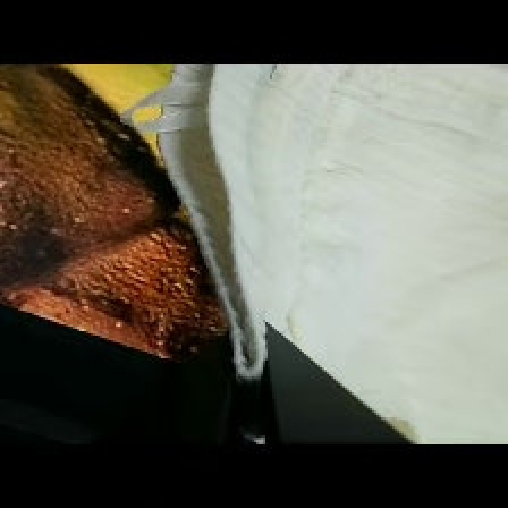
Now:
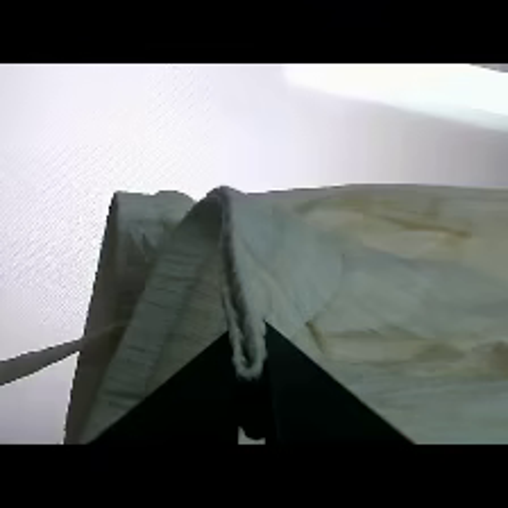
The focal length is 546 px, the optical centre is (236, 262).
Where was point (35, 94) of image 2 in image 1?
out of view
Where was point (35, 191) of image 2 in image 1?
out of view
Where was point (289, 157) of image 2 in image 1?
out of view
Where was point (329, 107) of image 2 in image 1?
out of view
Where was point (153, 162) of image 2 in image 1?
out of view
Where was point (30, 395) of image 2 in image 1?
out of view
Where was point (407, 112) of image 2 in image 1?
out of view
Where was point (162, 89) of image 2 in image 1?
out of view
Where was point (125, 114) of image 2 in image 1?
out of view
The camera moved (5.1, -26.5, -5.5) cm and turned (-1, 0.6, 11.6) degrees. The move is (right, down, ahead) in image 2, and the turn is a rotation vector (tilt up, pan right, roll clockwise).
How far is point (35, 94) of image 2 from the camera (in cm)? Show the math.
Same point in image 1: out of view, so can't triangulate
Depth by eye ≈ 26.5 cm
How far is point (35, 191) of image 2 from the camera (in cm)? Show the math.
Same point in image 1: out of view, so can't triangulate
Depth by eye ≈ 27.1 cm
